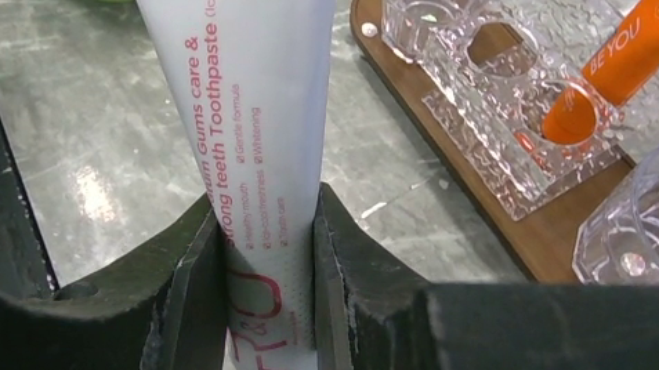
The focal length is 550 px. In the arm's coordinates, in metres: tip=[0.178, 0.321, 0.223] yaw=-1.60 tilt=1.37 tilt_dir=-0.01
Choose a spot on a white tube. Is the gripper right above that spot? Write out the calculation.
White tube: at (241, 49)
Going straight down, the gripper lands at: (272, 194)
Gap right in the image ≈ 0.001 m
Gap up in the image ≈ 0.003 m
Image right, in the arm's axes = (cos(yaw), sin(yaw)) = (cos(-1.60), sin(-1.60)) = (-0.029, -1.000)
Image up, in the arm's axes = (-sin(yaw), cos(yaw)) = (1.000, -0.029)
Move = gap right × image right + gap up × image up = 0.001 × (-0.029, -1.000) + 0.003 × (1.000, -0.029) = (0.003, -0.001) m
Goal = tip + move = (0.178, 0.321) + (0.003, -0.001) = (0.181, 0.320) m
Length of the move = √(0.003² + (-0.001)²) = 0.003 m
Lined up (within 0.02 m)? 0.003 < 0.02, so yes
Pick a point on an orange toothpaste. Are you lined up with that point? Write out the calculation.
Orange toothpaste: at (648, 33)
Going straight down, the gripper lands at: (272, 194)
Gap right in the image ≈ 0.159 m
Gap up in the image ≈ 0.097 m
Image right, in the arm's axes = (cos(yaw), sin(yaw)) = (cos(-1.60), sin(-1.60)) = (-0.029, -1.000)
Image up, in the arm's axes = (-sin(yaw), cos(yaw)) = (1.000, -0.029)
Move = gap right × image right + gap up × image up = 0.159 × (-0.029, -1.000) + 0.097 × (1.000, -0.029) = (0.092, -0.162) m
Goal = tip + move = (0.178, 0.321) + (0.092, -0.162) = (0.270, 0.159) m
Length of the move = √(0.092² + (-0.162)²) = 0.186 m
Lined up (within 0.02 m)? 0.186 ≥ 0.02, so no
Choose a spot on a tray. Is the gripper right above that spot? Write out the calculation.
Tray: at (370, 33)
Going straight down, the gripper lands at: (272, 194)
Gap right in the image ≈ 0.046 m
Gap up in the image ≈ 0.192 m
Image right, in the arm's axes = (cos(yaw), sin(yaw)) = (cos(-1.60), sin(-1.60)) = (-0.029, -1.000)
Image up, in the arm's axes = (-sin(yaw), cos(yaw)) = (1.000, -0.029)
Move = gap right × image right + gap up × image up = 0.046 × (-0.029, -1.000) + 0.192 × (1.000, -0.029) = (0.191, -0.052) m
Goal = tip + move = (0.178, 0.321) + (0.191, -0.052) = (0.369, 0.269) m
Length of the move = √(0.191² + (-0.052)²) = 0.198 m
Lined up (within 0.02 m)? 0.198 ≥ 0.02, so no
